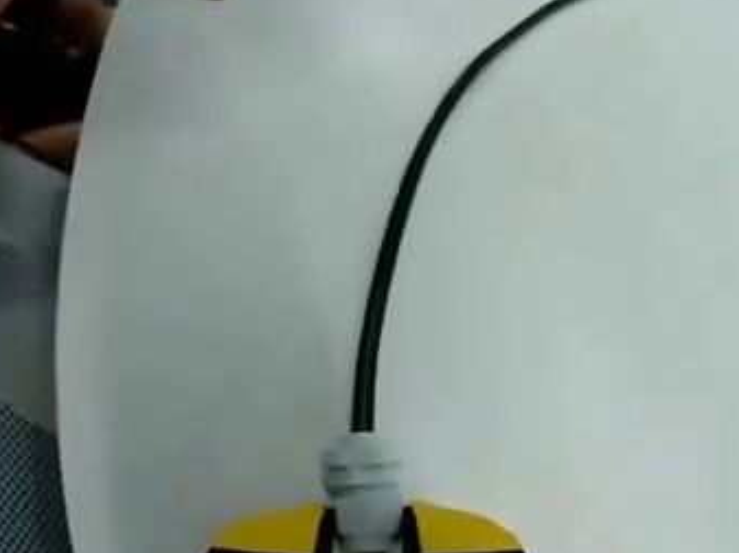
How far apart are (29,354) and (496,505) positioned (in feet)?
0.712

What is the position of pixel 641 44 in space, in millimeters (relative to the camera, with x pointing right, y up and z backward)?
(152, 128, -202)

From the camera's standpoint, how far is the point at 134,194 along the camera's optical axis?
0.208 meters

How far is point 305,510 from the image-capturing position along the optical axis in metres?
0.101

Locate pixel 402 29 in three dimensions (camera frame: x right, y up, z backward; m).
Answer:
(0.020, 0.138, -0.234)

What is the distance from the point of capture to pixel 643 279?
0.142m

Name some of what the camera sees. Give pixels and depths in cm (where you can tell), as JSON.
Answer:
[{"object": "gland", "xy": [367, 490], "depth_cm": 11.0}, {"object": "cable", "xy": [400, 207]}]

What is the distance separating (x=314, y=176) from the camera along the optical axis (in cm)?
18.9

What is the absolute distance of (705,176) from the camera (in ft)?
0.514

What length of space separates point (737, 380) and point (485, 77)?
0.555 feet

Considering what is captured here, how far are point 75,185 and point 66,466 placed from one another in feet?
0.520

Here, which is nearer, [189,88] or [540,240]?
[540,240]

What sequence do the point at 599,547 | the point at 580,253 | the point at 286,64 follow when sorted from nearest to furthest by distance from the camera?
1. the point at 599,547
2. the point at 580,253
3. the point at 286,64

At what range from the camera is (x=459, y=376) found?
13.9 centimetres

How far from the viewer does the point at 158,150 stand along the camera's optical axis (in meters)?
0.220

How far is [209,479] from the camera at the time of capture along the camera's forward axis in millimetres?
136

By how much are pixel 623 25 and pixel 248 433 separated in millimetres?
282

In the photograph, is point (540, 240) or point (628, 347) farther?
point (540, 240)
